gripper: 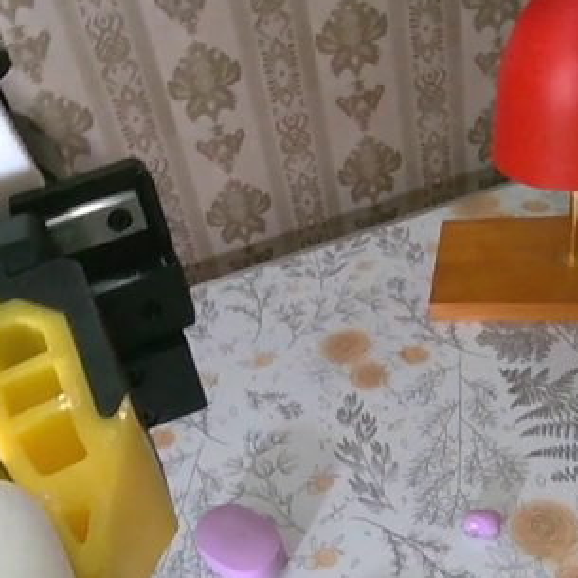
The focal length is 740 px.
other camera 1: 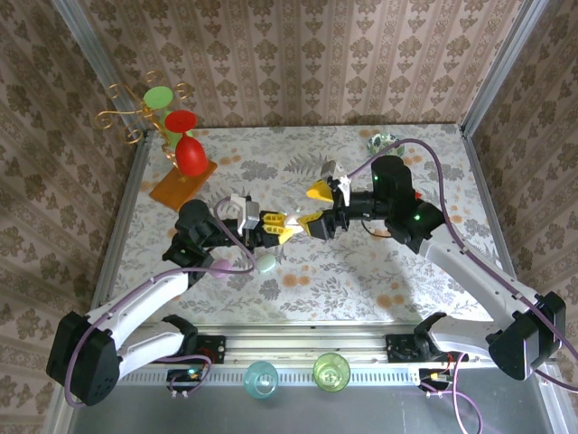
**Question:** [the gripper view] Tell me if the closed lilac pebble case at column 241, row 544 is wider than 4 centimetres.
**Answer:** Yes.

